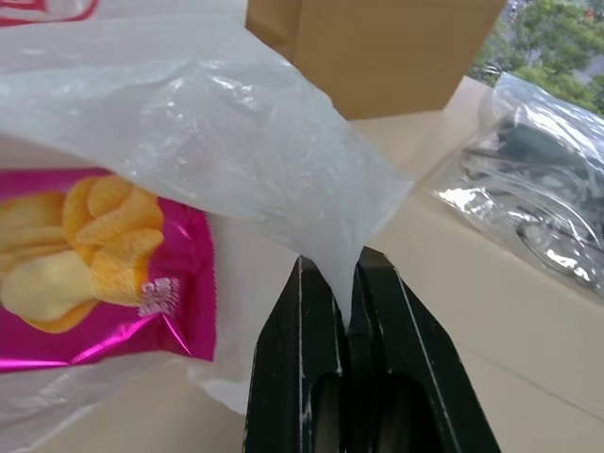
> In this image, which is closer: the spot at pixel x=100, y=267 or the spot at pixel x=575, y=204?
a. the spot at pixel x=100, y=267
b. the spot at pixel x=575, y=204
a
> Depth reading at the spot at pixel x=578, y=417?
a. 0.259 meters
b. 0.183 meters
b
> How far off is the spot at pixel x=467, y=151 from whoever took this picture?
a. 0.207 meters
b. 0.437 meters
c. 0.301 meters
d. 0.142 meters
c
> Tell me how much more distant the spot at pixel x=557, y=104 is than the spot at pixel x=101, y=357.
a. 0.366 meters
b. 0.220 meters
b
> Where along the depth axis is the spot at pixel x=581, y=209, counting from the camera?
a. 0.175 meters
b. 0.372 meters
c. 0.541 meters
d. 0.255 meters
d
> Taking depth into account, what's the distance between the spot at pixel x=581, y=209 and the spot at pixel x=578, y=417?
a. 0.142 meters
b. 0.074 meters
a
